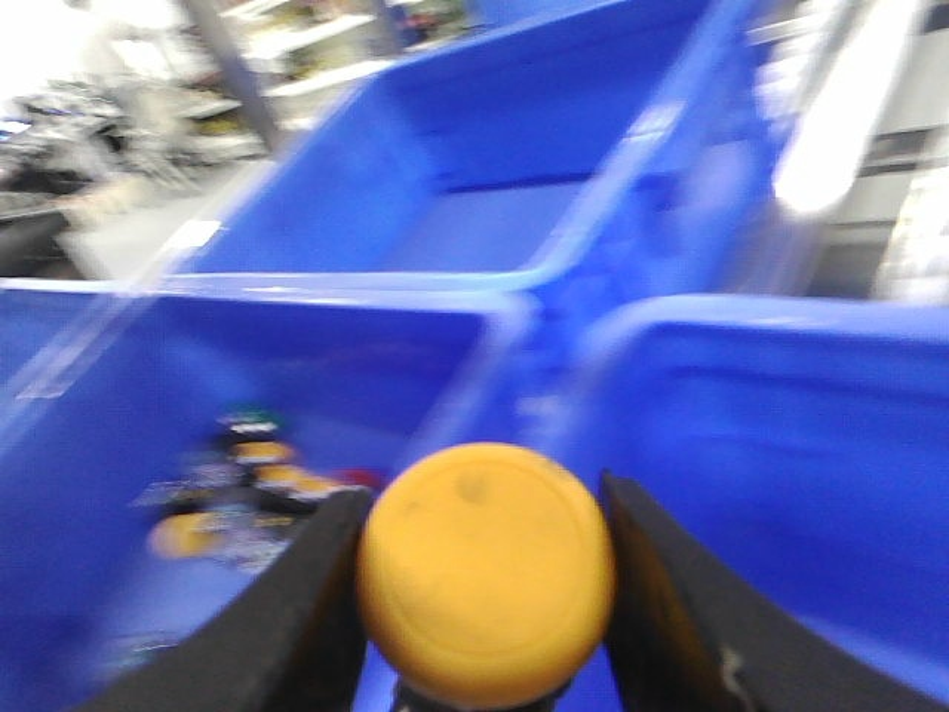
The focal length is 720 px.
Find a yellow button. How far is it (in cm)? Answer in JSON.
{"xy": [485, 577], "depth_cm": 9.5}
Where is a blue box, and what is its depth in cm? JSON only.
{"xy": [779, 422], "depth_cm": 30.3}
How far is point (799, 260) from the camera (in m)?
0.48
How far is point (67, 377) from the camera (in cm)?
59.1
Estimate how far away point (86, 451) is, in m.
0.60
